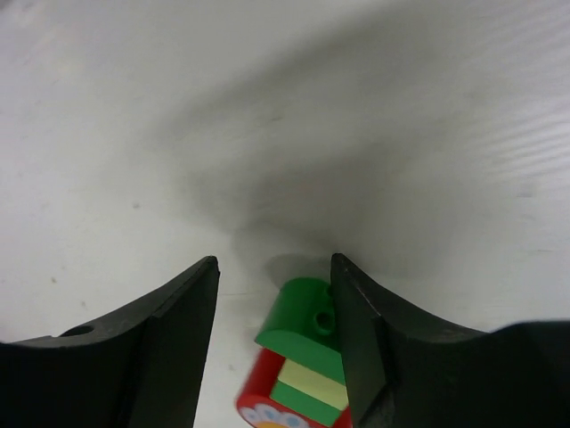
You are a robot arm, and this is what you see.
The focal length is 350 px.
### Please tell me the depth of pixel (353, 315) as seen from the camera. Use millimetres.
98

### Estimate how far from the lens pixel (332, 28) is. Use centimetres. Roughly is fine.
10

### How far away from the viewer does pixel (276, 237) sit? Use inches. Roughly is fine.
6

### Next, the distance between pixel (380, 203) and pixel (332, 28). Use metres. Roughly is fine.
0.06

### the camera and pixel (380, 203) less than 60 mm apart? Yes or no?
no

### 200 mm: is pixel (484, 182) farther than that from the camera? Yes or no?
no

